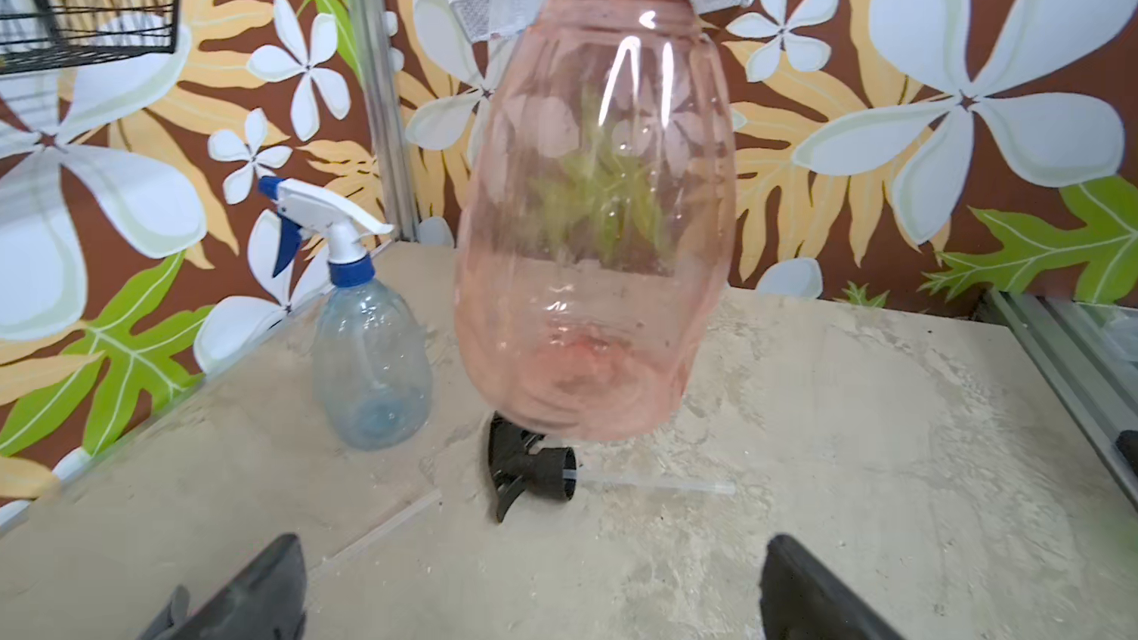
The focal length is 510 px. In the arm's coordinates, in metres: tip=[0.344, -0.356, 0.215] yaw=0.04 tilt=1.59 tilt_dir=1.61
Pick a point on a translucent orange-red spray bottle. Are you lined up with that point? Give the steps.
Translucent orange-red spray bottle: at (594, 206)
Spot straight below the gripper: below the picture
Error right in the picture ≈ 0.019 m
Error up in the picture ≈ 0.062 m
Picture right, in the arm's axes = (cos(yaw), sin(yaw)) = (cos(0.04), sin(0.04)) = (0.999, 0.040)
Picture up, in the arm's axes = (-sin(yaw), cos(yaw)) = (-0.040, 0.999)
Move = error right × picture right + error up × picture up = 0.019 × (0.999, 0.040) + 0.062 × (-0.040, 0.999) = (0.017, 0.063) m
Goal = tip + move = (0.344, -0.356) + (0.017, 0.063) = (0.361, -0.293) m
Length of the move = √(0.017² + 0.063²) = 0.065 m
Lined up (within 0.02 m)? 0.065 ≥ 0.02, so no
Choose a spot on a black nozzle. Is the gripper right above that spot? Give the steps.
Black nozzle: at (529, 474)
Spot straight below the gripper: below the picture
Error right in the picture ≈ -0.015 m
Error up in the picture ≈ 0.193 m
Picture right, in the arm's axes = (cos(yaw), sin(yaw)) = (cos(0.04), sin(0.04)) = (0.999, 0.040)
Picture up, in the arm's axes = (-sin(yaw), cos(yaw)) = (-0.040, 0.999)
Move = error right × picture right + error up × picture up = -0.015 × (0.999, 0.040) + 0.193 × (-0.040, 0.999) = (-0.023, 0.192) m
Goal = tip + move = (0.344, -0.356) + (-0.023, 0.192) = (0.321, -0.164) m
Length of the move = √((-0.023)² + 0.192²) = 0.193 m
Lined up (within 0.02 m)? 0.193 ≥ 0.02, so no
